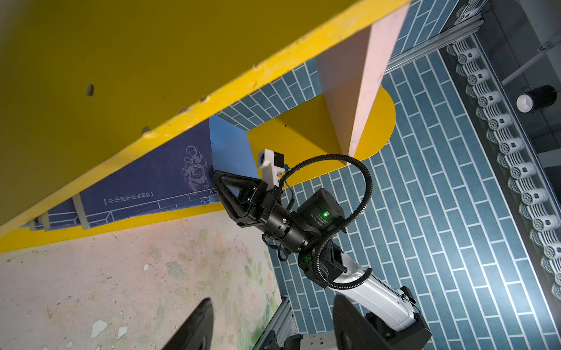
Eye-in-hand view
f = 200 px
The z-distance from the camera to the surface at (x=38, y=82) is 12.0 cm.
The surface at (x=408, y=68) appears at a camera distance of 73.9 cm.
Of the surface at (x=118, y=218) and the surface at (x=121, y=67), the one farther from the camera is the surface at (x=118, y=218).
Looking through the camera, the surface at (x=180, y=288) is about 41.6 cm away.
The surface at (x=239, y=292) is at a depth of 59.1 cm.
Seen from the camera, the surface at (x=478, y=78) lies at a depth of 66.3 cm.
